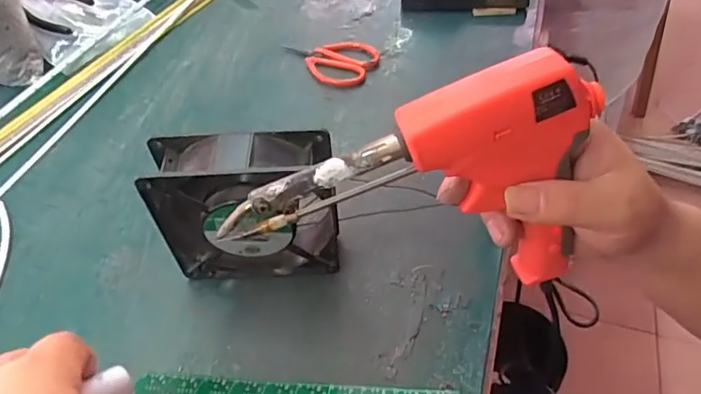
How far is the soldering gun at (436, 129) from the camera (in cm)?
27.8
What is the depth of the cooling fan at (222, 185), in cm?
36.6
